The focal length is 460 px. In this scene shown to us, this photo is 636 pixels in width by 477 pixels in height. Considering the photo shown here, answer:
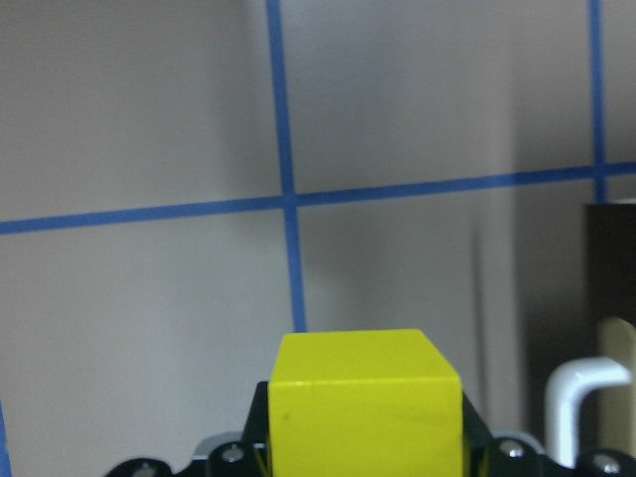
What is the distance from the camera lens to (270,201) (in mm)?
349

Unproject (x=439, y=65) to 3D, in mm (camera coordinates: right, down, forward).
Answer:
(90, -132, 347)

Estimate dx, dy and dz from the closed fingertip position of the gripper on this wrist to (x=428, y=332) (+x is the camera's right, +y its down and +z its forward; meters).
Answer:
(0.073, 0.015, 0.202)

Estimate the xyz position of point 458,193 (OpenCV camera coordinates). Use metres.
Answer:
(0.106, -0.036, 0.355)

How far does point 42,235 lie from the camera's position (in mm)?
344

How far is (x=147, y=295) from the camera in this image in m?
0.351

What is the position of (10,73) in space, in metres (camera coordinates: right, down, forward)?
(-0.226, -0.122, 0.335)

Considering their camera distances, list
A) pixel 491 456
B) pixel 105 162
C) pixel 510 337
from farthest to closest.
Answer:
pixel 510 337
pixel 105 162
pixel 491 456

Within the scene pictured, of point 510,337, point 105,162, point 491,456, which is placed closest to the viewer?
point 491,456

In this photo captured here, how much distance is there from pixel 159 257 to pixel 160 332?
5.7 cm

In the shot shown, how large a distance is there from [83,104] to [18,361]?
0.201 metres

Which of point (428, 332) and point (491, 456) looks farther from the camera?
point (428, 332)

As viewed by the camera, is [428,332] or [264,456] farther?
[428,332]

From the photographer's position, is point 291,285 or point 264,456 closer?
point 264,456

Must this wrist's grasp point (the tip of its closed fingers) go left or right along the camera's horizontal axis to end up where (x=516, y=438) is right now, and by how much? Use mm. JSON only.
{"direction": "right", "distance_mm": 35}

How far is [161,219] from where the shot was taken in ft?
1.139

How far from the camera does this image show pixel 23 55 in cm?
33.4

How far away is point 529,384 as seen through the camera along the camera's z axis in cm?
36.8

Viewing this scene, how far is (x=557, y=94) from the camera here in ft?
1.158

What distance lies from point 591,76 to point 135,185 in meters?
0.357

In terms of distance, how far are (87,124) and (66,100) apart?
0.023m

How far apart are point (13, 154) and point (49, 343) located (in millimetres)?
144

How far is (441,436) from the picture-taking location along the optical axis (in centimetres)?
12.5

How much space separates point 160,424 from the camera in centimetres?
35.8

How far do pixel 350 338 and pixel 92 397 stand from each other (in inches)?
11.15

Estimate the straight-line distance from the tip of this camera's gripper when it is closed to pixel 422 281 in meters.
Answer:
0.212

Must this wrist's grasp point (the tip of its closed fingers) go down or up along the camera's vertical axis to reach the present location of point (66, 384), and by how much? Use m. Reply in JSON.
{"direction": "down", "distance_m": 0.053}
